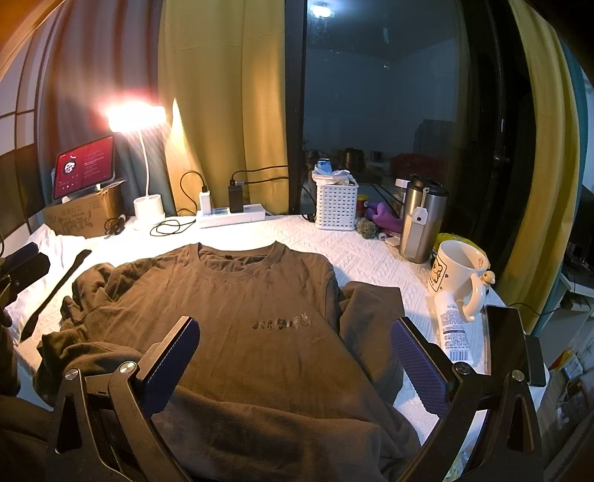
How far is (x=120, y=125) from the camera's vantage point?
0.38 meters

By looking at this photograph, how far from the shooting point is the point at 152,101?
0.40 m

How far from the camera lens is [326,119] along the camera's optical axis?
0.64 meters

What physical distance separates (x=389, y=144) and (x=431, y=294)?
64.8 centimetres

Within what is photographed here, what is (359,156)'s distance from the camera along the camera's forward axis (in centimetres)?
75.3

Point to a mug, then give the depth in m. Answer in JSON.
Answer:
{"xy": [459, 278], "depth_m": 0.281}

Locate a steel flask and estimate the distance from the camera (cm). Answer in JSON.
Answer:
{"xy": [421, 223], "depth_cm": 36.4}

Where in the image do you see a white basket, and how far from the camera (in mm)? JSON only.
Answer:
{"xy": [336, 204], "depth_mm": 521}

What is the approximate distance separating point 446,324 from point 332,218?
0.36 m

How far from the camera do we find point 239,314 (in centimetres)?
30.6

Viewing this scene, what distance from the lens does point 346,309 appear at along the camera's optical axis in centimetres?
28.9

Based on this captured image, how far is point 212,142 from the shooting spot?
518 mm

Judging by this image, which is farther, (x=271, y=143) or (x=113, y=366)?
(x=271, y=143)

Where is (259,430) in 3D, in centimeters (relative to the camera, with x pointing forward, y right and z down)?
(14.6, -2.9, 14.6)

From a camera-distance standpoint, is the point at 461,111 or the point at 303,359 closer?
the point at 303,359

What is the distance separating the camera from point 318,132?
65.7 centimetres

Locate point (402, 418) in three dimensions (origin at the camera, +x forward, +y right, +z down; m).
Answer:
(0.166, 0.107, 0.164)

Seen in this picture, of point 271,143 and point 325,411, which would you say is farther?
point 271,143

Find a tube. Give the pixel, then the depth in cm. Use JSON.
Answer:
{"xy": [451, 326], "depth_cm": 24.5}

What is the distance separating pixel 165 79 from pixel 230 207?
39.8cm

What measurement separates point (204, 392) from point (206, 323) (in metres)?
0.10
